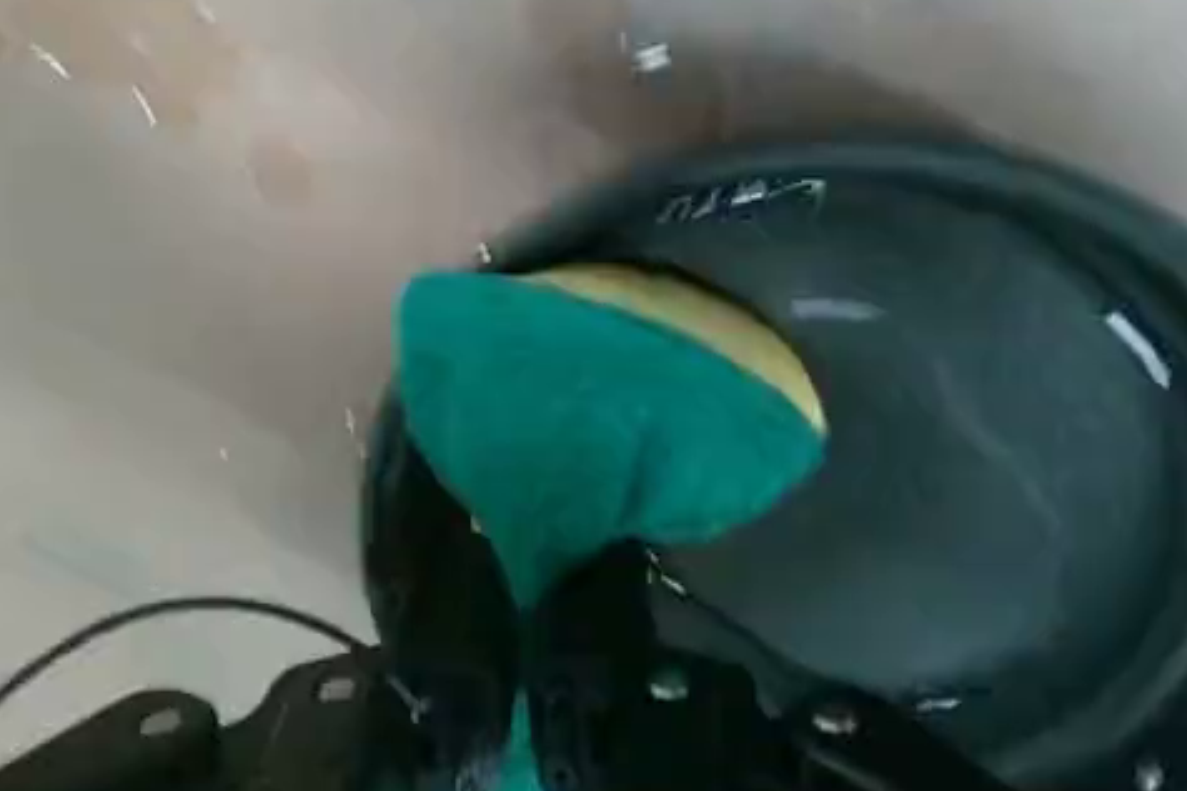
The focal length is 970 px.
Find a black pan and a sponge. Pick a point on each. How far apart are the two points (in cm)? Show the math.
Black pan: pixel (992, 464), depth ≈ 17.2 cm
Sponge: pixel (597, 416), depth ≈ 13.7 cm
Gap across the image ≈ 7.2 cm
Depth gap = 17.2 - 13.7 = 3.5 cm
Distance = √(gap across the image² + depth gap²) = √(7.2² + 3.5²) = 8.0 cm
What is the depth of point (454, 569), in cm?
12.8
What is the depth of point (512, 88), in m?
0.167
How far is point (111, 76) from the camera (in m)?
0.181
